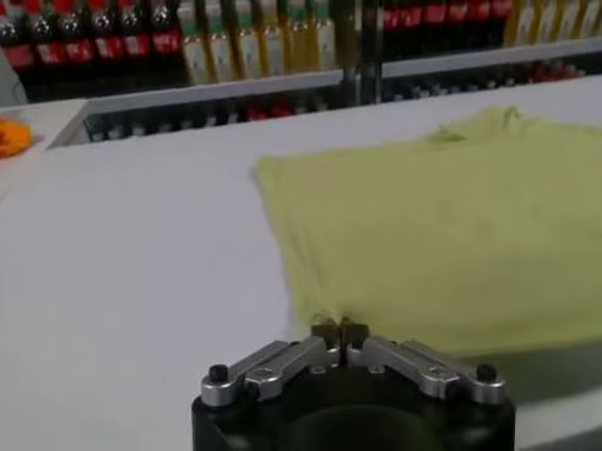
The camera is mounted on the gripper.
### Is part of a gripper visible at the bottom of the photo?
Yes, it is visible.

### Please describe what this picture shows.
A yellowish-green piece of fabric is spread out in front of shelves lined with rows of bottles.

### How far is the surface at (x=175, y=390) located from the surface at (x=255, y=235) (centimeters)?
18.6 centimeters

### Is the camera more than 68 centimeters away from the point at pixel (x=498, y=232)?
Nope

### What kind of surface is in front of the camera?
A white tabletop.

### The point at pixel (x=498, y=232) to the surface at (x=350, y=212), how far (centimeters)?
15.4 centimeters

